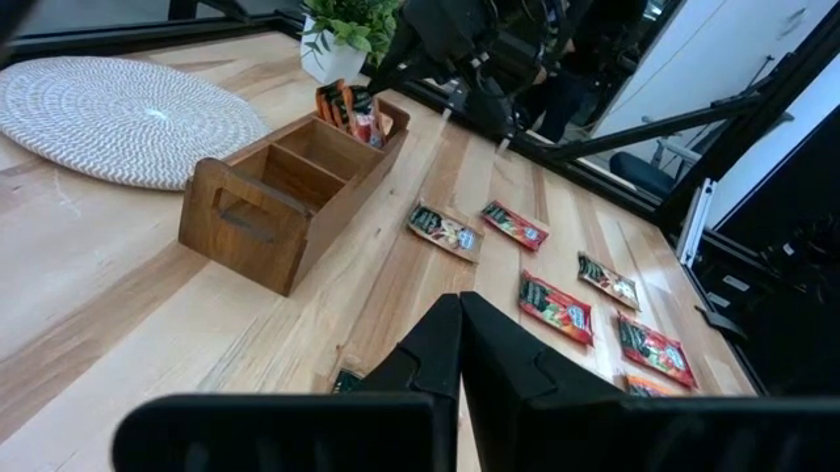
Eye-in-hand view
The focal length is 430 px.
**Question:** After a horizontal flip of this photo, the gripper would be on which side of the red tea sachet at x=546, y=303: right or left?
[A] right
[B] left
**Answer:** [A] right

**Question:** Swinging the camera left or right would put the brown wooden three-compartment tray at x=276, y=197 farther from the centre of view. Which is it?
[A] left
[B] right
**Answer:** [B] right

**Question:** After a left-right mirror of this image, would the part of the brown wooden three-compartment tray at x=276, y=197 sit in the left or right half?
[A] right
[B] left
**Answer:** [A] right

